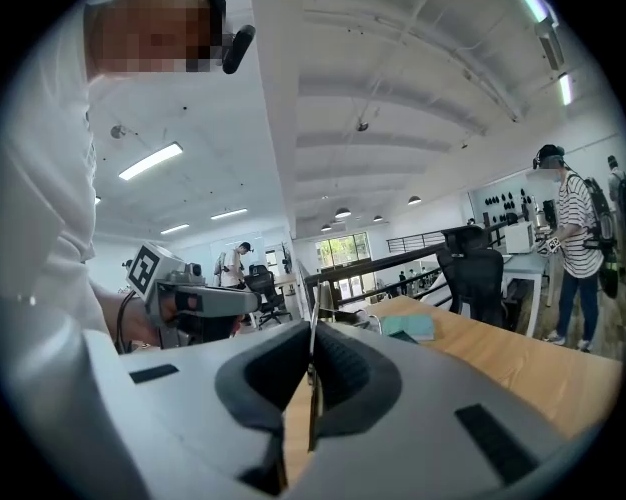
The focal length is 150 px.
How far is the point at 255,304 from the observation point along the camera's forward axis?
18.3 centimetres

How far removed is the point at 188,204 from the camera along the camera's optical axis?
168.12 inches

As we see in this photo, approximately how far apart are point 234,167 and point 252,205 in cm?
226.2

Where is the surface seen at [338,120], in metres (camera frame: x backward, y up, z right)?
(-2.513, 2.662, 0.527)

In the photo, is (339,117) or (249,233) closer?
(339,117)

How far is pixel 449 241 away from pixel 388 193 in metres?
7.114

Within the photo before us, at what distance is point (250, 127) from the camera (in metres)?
2.229

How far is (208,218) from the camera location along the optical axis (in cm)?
513.4

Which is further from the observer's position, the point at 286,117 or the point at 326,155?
the point at 326,155

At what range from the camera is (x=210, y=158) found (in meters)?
2.693

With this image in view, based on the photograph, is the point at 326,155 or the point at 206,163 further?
the point at 326,155

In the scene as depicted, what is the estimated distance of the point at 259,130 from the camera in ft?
7.787

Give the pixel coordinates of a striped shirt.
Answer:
(578,245)

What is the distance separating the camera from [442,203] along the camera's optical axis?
4.677 meters

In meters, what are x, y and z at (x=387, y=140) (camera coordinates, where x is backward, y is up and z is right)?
(-3.314, 2.966, 2.023)

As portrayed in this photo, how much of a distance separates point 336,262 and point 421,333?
6.383m

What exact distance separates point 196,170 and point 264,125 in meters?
2.071

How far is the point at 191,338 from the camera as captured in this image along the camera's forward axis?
161mm
